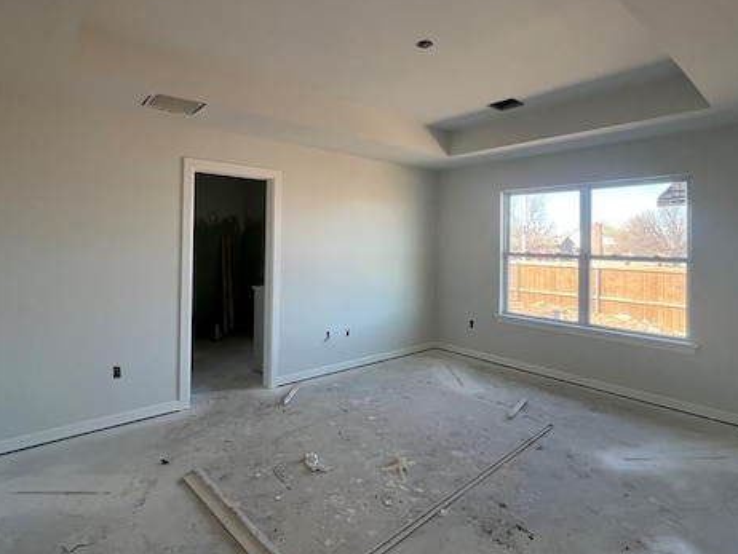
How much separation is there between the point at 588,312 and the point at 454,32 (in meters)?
3.37

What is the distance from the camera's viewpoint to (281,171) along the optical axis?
4231 mm

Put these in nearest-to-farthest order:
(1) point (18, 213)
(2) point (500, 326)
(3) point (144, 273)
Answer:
(1) point (18, 213)
(3) point (144, 273)
(2) point (500, 326)

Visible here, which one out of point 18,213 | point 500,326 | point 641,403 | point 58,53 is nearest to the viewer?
point 58,53

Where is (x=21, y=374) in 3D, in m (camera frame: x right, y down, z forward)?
(-2.40, 0.66, 2.96)

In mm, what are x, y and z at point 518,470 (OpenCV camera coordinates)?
(951, 1219, 2973)

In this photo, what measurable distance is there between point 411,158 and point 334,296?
6.05 ft

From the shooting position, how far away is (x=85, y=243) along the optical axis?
3148mm

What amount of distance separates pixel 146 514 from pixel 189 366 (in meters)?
1.52

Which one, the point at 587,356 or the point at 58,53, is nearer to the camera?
the point at 58,53

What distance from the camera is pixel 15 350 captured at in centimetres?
293

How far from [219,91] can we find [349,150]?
1796mm

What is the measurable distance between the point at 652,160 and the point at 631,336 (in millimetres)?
1691

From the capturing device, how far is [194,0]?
7.16 ft

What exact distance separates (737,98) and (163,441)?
15.5ft

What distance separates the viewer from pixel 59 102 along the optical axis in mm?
2944

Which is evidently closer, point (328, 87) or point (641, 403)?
point (328, 87)

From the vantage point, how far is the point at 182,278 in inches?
145

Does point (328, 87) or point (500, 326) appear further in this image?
point (500, 326)

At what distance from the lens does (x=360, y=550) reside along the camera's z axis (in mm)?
2193

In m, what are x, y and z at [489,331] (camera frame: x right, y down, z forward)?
(1.47, 0.63, 5.51)

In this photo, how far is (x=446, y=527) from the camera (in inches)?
94.2

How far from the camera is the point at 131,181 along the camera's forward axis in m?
3.33
